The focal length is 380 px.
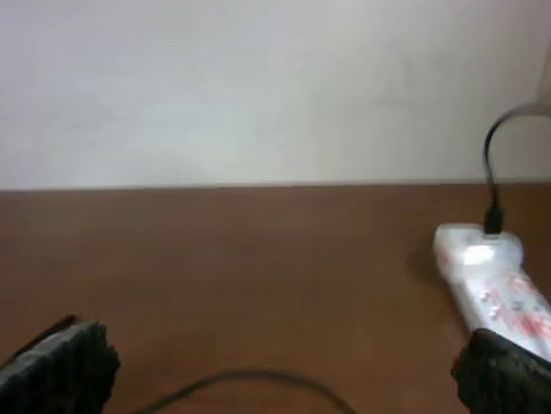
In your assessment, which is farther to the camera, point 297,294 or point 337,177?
point 337,177

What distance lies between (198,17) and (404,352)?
1.642 ft

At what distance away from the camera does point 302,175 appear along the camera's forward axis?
62.9cm

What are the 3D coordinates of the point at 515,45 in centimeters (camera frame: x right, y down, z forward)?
(33.8, -22.6, 50.8)

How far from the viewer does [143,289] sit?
0.41 meters

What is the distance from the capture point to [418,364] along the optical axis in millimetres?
301

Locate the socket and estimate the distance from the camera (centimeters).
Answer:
[506, 301], 32.0 centimeters

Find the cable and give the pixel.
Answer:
(252,375)

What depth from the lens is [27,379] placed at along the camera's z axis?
0.07m

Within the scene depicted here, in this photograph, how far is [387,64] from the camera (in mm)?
537

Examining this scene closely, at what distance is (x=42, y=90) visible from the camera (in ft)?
1.98

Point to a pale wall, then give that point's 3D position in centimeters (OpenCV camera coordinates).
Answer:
(247, 91), at (-4.2, -17.6, 57.4)

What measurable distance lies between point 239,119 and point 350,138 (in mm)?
178

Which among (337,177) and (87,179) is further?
(87,179)

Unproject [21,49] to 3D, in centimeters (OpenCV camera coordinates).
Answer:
(-38.6, -24.0, 57.8)

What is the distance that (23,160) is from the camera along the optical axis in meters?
0.67

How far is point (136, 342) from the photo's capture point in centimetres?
34.4

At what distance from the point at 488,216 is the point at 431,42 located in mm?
291

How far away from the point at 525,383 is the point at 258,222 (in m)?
0.47

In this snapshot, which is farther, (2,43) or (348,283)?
(2,43)
